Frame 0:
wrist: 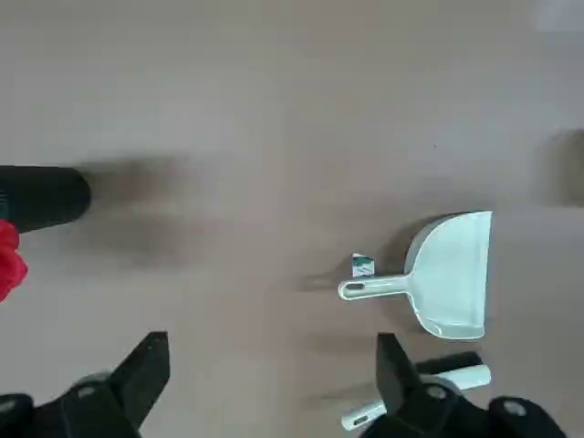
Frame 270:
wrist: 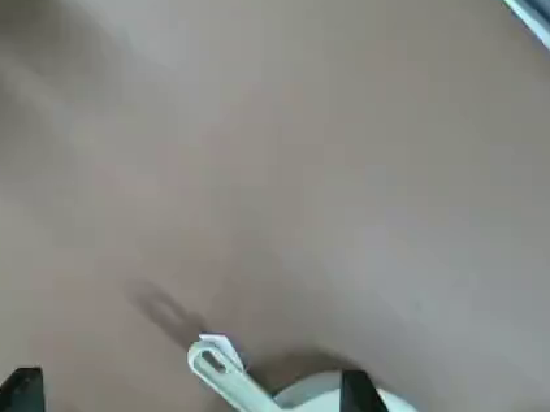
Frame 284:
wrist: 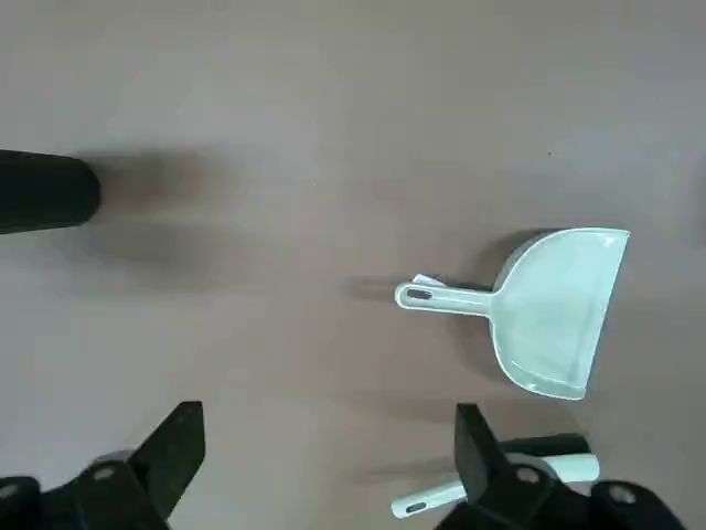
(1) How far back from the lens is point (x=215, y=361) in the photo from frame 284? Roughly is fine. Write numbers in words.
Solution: twenty-four inches
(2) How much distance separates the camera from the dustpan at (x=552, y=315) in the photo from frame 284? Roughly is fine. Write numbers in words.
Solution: twenty-three inches
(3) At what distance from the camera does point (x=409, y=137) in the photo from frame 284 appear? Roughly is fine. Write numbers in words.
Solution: twenty-two inches
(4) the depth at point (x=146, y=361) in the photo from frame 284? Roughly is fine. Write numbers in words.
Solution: twenty-five inches
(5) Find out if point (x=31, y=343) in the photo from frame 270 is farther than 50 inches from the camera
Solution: no
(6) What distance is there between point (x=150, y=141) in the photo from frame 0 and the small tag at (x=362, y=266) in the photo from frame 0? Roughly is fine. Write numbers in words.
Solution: seventeen inches
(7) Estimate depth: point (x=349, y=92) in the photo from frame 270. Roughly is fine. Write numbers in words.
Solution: twenty-one inches
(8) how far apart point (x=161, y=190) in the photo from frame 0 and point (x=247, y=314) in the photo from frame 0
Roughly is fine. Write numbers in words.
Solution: eleven inches
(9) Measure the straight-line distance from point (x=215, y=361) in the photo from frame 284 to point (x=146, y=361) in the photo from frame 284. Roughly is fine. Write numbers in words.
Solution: four inches
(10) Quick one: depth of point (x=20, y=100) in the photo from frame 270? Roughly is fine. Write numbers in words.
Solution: nineteen inches
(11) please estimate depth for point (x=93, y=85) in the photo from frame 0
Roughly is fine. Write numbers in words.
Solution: twenty-three inches
